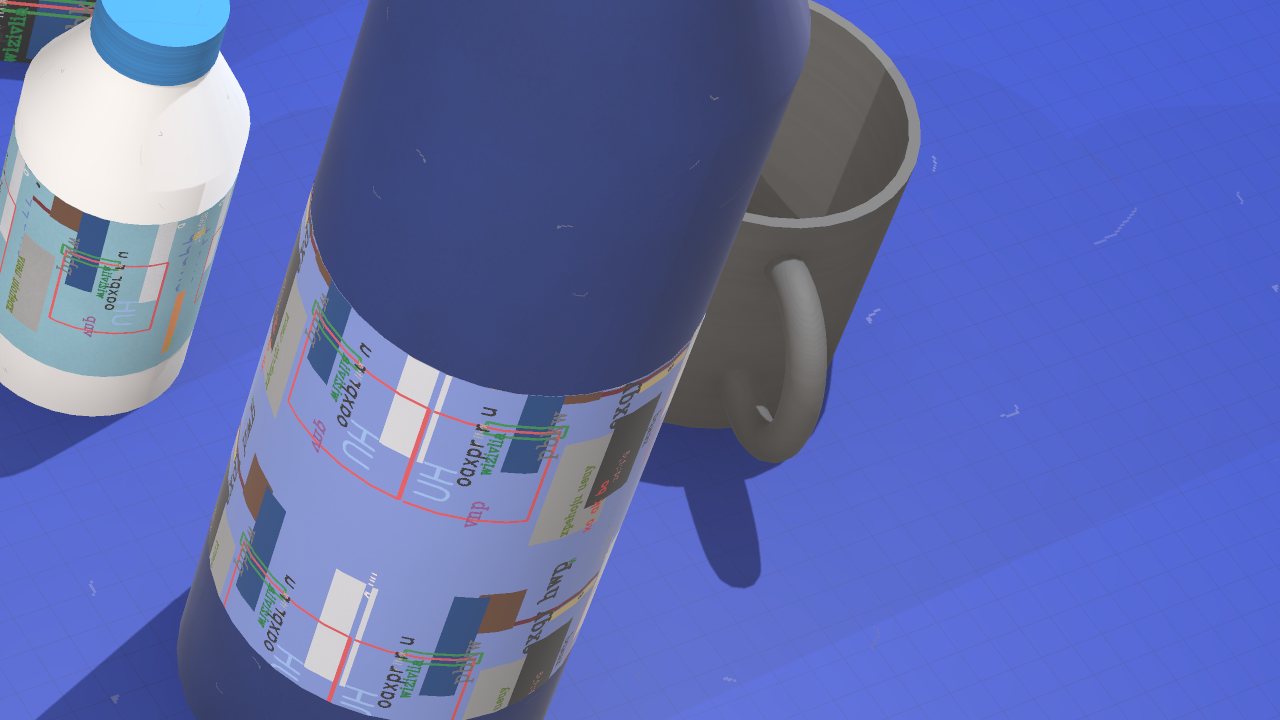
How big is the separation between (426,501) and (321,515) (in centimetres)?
2.9

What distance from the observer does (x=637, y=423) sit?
1.096 metres

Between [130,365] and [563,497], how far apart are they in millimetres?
168

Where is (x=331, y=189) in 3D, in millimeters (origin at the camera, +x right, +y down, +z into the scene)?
(-64, -35, 1070)

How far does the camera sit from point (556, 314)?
1050mm

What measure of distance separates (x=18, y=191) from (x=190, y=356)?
0.262 feet

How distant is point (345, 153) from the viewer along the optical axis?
3.478 ft

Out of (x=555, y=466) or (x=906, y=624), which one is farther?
(x=906, y=624)

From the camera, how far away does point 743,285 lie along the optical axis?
1.246 meters

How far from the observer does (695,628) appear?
124.4 cm

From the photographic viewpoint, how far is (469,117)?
101.7 cm

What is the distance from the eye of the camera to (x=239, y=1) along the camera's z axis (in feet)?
4.407

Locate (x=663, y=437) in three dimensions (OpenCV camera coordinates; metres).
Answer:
(0.006, 0.019, 1.281)

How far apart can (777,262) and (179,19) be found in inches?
6.45

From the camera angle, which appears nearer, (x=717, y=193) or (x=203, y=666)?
(x=717, y=193)

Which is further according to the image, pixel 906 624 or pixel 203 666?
pixel 906 624

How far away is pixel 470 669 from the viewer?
1.141 metres
